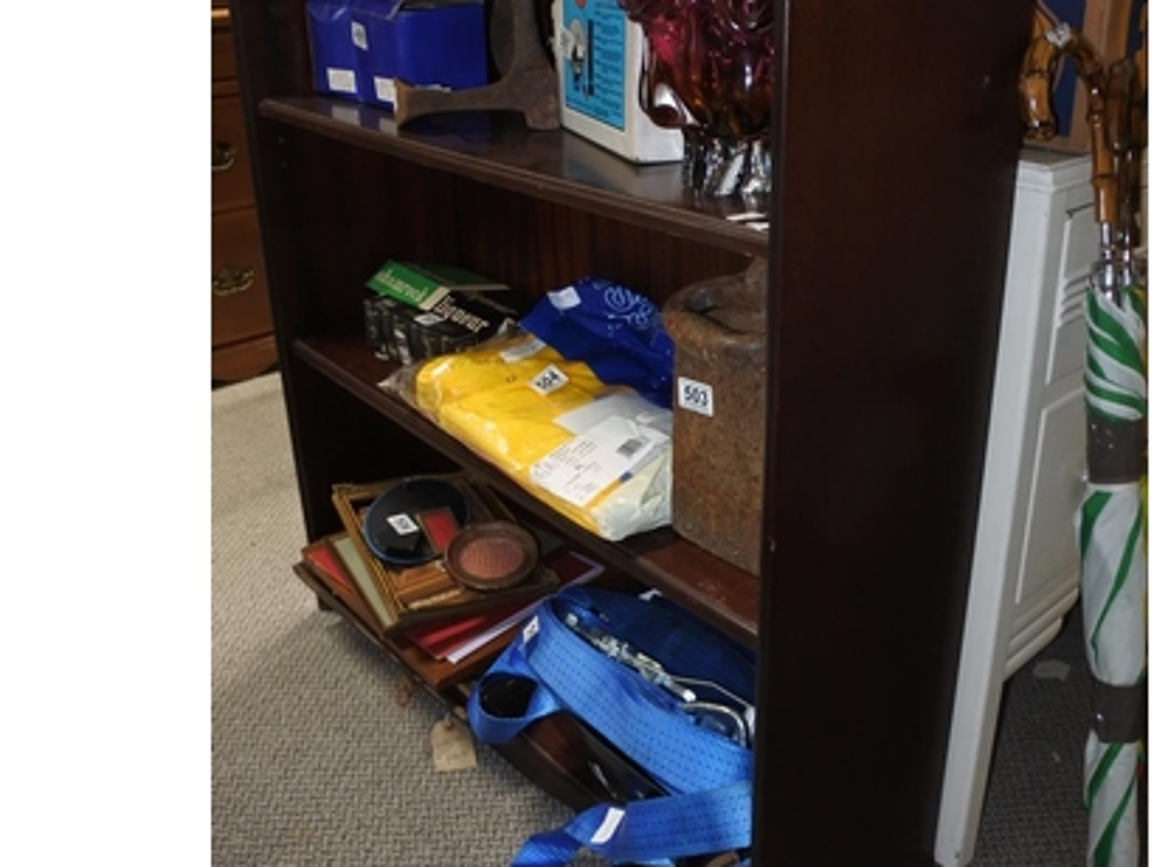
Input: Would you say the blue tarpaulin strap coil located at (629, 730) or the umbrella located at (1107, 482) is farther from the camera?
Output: the blue tarpaulin strap coil
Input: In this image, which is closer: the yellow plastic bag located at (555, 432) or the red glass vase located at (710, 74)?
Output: the red glass vase
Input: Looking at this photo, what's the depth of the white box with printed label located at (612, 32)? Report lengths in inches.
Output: 58.9 inches
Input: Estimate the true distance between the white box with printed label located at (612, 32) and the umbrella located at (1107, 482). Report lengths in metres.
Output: 0.644 metres
